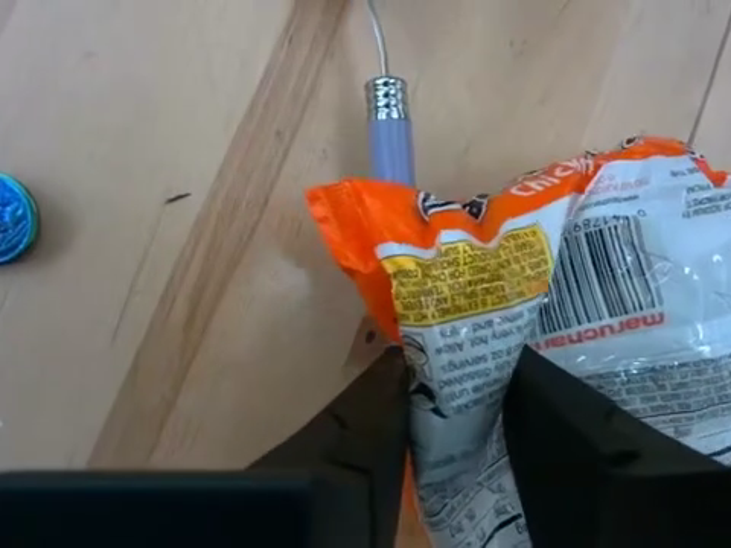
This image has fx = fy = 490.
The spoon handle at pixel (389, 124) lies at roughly eleven centimetres from the camera.
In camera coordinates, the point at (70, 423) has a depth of ten centimetres.
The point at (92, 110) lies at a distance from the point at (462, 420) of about nine centimetres.
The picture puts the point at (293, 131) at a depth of eleven centimetres.
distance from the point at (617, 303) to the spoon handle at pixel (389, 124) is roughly six centimetres
